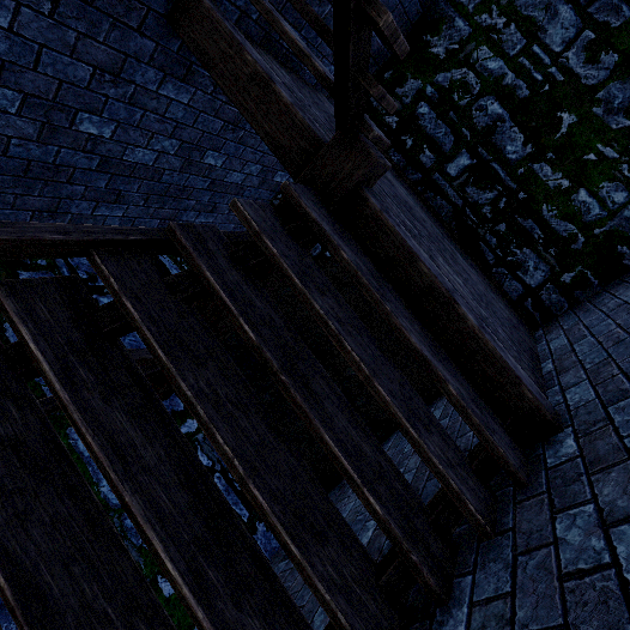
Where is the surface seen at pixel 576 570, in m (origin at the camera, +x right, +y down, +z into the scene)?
(0.92, 0.90, 1.32)

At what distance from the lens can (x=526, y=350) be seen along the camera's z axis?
3470 millimetres

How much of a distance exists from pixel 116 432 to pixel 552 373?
3.23 meters

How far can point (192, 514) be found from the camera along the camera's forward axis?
1.47 metres

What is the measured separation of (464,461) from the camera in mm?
2041

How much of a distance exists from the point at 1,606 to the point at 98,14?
3.96 m

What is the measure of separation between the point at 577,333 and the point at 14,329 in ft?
14.0

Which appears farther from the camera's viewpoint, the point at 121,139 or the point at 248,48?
the point at 121,139

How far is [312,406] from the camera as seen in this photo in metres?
1.78

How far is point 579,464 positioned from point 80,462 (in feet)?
11.7

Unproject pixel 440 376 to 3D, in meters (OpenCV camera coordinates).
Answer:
(0.68, 0.34, 2.08)

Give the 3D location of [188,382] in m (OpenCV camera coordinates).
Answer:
(-0.54, 0.29, 1.63)

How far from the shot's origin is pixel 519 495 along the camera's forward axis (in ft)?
6.39

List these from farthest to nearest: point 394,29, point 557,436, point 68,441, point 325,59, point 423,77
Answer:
1. point 423,77
2. point 325,59
3. point 68,441
4. point 557,436
5. point 394,29

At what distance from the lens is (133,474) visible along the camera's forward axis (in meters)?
1.41

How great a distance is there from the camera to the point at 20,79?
8.98 feet

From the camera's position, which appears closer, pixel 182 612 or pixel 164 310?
pixel 164 310

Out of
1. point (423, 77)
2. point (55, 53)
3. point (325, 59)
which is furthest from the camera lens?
point (423, 77)

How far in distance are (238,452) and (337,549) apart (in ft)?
1.96

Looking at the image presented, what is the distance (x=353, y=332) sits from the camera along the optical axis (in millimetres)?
2101

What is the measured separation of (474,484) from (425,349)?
74 cm

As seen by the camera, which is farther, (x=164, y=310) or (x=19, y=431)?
(x=164, y=310)

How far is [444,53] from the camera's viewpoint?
4.94 meters
